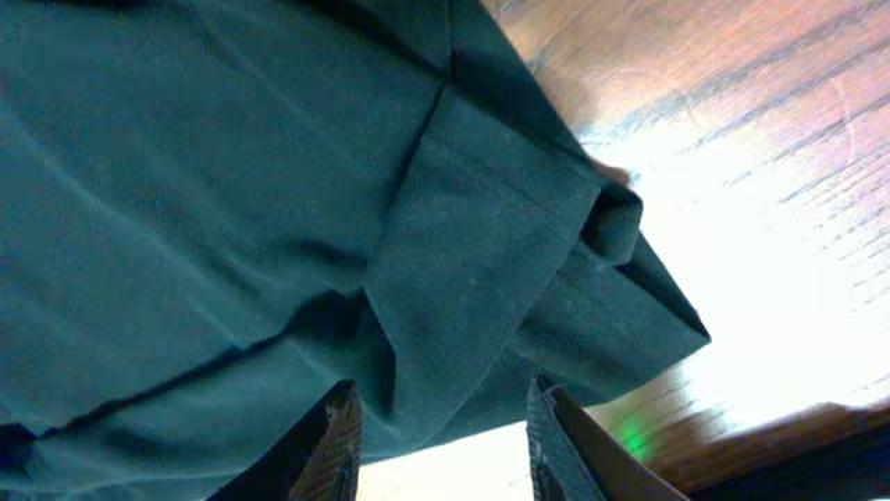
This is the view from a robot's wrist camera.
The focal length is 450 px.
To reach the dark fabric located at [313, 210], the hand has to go left.
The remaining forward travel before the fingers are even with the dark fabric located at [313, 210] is 0.111m.
